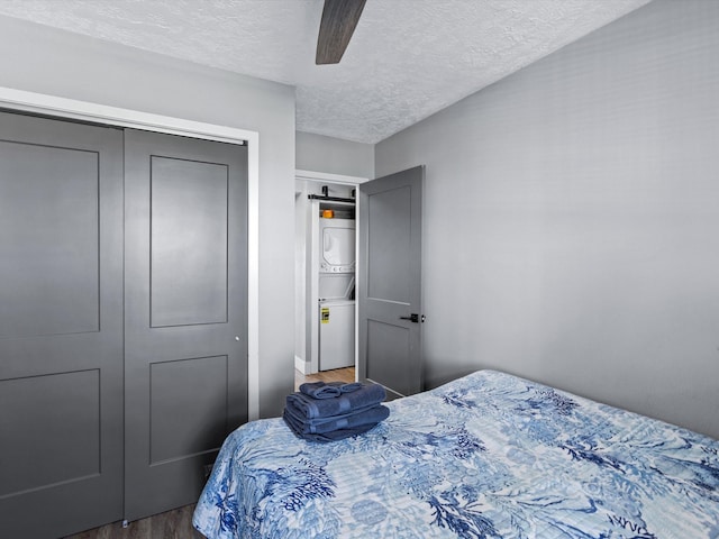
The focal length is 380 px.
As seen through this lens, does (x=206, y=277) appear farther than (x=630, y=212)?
Yes

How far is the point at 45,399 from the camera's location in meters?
1.95

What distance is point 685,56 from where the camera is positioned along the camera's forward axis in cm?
164

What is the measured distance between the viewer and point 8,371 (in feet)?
6.13

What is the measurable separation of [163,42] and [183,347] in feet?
5.59

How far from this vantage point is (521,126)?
2.36 metres

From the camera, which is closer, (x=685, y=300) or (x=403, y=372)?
(x=685, y=300)

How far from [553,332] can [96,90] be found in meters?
2.83

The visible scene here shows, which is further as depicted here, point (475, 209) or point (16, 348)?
point (475, 209)

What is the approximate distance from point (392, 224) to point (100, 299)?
2.17m

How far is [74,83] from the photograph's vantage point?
200 cm

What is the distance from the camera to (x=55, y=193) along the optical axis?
6.40 feet

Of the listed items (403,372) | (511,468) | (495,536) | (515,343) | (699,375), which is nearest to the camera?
(495,536)

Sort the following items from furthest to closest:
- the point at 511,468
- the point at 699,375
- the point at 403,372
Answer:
the point at 403,372 > the point at 699,375 > the point at 511,468

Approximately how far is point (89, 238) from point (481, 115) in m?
2.52

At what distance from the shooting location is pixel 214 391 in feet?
7.74

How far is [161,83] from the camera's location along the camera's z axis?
7.25 feet

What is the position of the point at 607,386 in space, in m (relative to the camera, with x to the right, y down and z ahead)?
(1.23, 0.58, 1.91)

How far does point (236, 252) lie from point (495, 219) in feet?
5.57

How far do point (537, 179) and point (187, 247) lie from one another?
2113mm

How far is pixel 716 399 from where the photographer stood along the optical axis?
155 centimetres

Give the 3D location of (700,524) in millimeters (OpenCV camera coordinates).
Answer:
(912, 684, 1026)

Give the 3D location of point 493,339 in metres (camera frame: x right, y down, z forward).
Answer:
(0.89, 0.47, 2.55)
